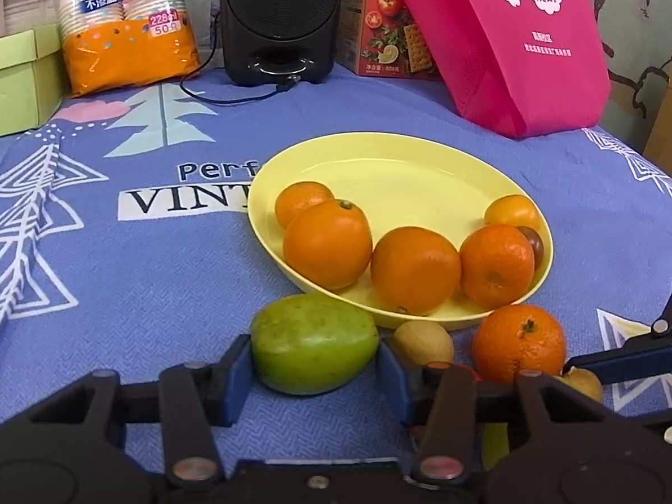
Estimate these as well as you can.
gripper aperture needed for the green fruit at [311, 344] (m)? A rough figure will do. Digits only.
0.04

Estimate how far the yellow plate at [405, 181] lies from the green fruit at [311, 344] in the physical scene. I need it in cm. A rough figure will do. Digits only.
19

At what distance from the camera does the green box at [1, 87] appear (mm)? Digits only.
282

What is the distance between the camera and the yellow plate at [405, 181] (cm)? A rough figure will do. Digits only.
30

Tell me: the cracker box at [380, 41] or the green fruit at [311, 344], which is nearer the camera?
green fruit

